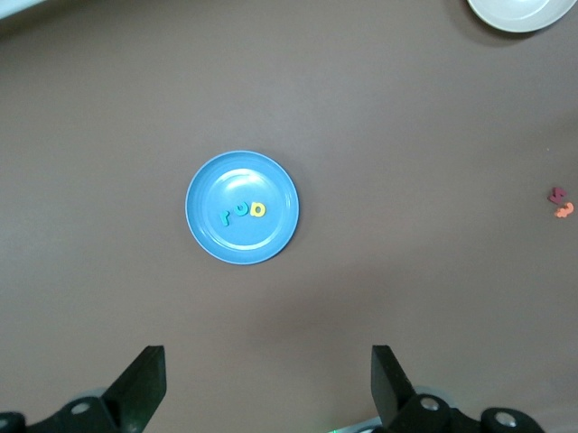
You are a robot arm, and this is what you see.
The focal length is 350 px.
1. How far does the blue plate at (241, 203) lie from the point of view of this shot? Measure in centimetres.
Around 62.2 cm
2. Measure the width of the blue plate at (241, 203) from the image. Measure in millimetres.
Around 198 mm
